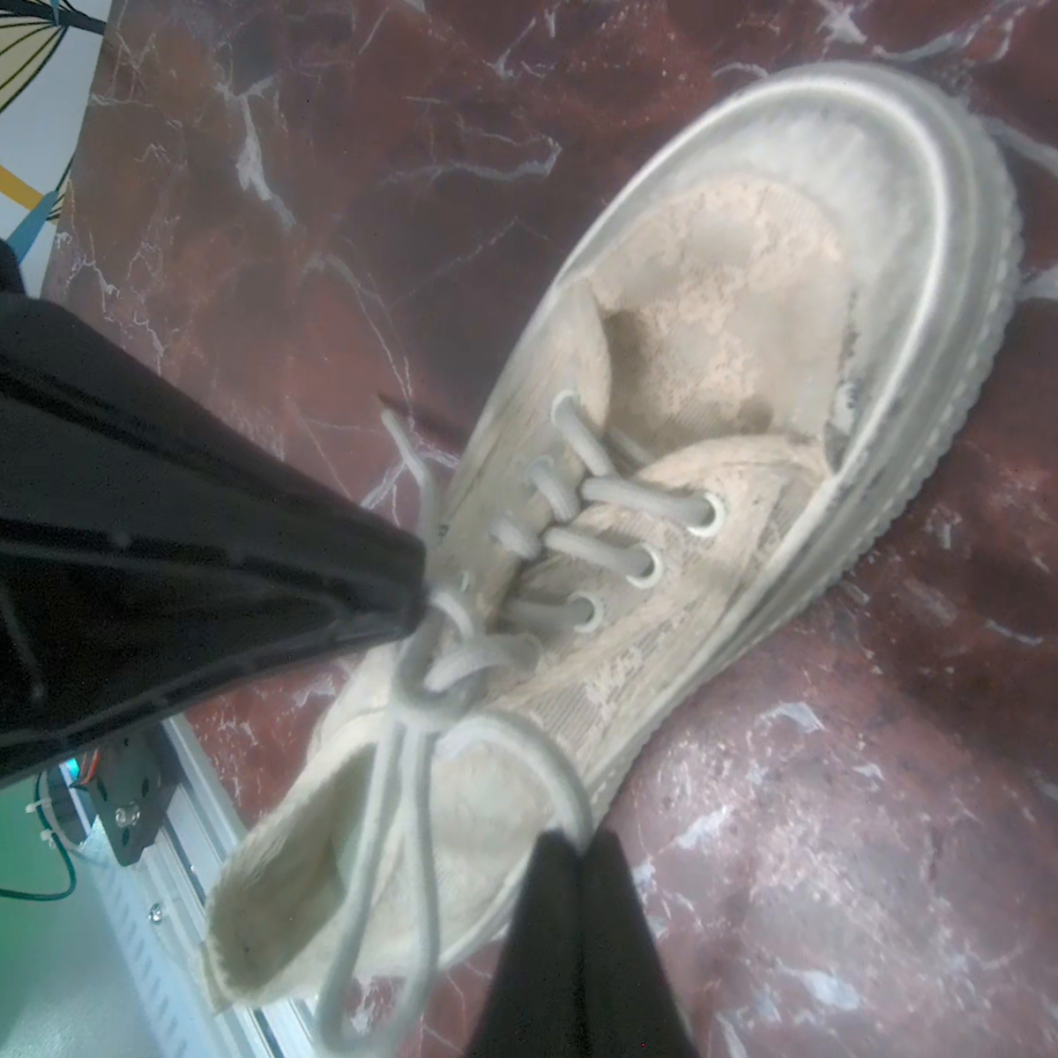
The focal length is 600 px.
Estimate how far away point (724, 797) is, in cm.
16.6
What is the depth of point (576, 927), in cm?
7.3
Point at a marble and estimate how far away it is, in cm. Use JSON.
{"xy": [1040, 809], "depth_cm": 13.0}
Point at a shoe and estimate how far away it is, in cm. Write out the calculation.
Location: (747, 368)
Edge pixels: (208, 937), (976, 122)
Size in pixels = sqrt((976 - 208)**2 + (937 - 122)**2) = 1120 px
Physical size ~ 22.7 cm
Distance from the camera = focal length * physical size / size in pixels = 600 * 22.7 / 1120 = 12.2 cm
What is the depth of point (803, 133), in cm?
11.0
